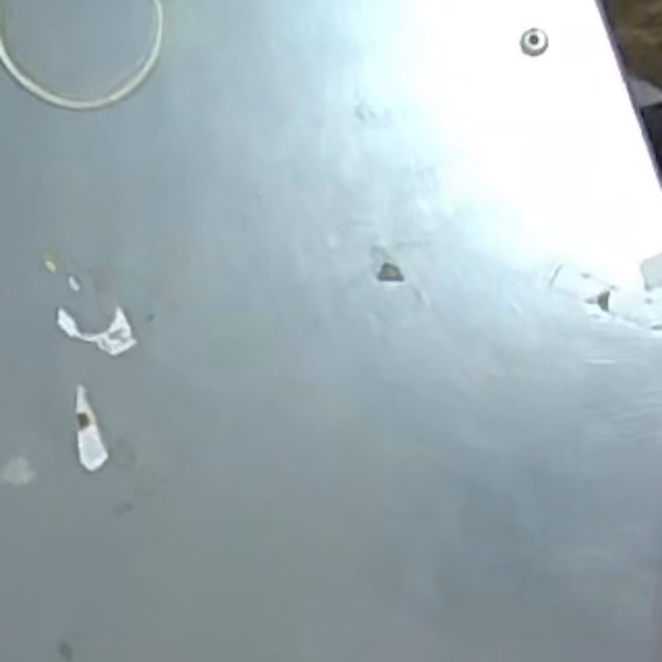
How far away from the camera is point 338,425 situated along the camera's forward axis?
0.348m

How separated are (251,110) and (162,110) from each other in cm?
2.7

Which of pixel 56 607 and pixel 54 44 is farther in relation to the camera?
pixel 54 44

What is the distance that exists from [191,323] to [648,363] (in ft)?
0.437

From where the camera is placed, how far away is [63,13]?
375 mm

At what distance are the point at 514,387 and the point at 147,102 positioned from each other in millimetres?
140

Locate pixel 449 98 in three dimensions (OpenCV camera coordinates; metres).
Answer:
(0.036, -0.071, 0.362)

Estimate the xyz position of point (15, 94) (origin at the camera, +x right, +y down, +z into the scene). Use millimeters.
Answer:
(-96, -72, 373)

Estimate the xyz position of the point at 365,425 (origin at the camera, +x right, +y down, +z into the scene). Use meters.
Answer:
(0.010, 0.027, 0.347)

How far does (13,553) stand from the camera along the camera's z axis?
34.4 cm

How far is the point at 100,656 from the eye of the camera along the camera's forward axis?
0.337 meters

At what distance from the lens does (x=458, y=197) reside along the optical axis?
0.354m

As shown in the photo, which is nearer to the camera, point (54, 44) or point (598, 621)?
point (598, 621)

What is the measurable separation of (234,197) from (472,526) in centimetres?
11.8

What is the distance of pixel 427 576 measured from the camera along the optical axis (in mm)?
339

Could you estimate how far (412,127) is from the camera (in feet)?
1.181

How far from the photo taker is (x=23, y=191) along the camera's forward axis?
1.204 feet

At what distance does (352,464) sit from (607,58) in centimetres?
14.4

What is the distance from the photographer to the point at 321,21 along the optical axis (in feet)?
1.218

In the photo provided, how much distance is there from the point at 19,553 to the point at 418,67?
18.3cm
